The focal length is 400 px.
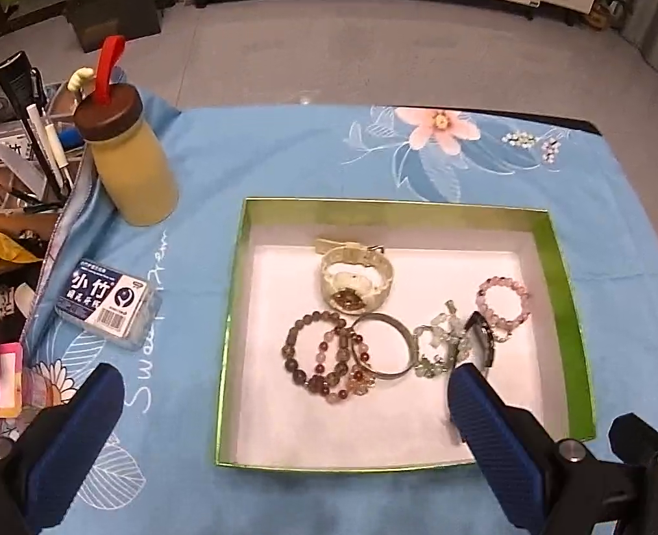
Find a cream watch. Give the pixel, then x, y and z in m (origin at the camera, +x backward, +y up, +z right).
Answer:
(356,278), at (-0.320, -0.009, 0.022)

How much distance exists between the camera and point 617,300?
14.71 inches

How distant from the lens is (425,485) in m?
0.285

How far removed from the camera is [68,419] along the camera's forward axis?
0.074m

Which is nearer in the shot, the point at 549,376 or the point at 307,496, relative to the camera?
the point at 307,496

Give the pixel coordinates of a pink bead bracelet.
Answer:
(505,298)

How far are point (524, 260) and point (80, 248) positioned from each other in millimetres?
436

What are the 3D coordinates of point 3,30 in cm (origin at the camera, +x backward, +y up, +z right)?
(-146.5, 142.9, -191.6)

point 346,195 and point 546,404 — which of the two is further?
point 346,195

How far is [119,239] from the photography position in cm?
37.1

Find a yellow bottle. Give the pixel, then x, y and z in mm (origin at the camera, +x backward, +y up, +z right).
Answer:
(132, 165), at (-316, 91, -174)

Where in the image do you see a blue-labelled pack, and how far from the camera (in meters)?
[109,301], 0.306 meters

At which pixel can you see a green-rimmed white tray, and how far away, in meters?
[567,310], 0.295 meters

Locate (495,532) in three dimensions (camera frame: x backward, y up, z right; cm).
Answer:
(-26.4, -22.5, 14.9)

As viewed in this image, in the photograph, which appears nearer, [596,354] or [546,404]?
[546,404]

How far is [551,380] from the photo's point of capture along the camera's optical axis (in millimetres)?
308

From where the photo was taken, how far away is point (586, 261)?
0.395 metres

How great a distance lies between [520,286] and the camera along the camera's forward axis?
0.369 m

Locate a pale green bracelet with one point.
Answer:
(437, 341)

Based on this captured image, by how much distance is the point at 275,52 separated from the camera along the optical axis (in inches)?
50.44

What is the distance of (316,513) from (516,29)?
209.8cm

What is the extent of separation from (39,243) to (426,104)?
117.7 cm

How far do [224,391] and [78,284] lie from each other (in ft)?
0.607
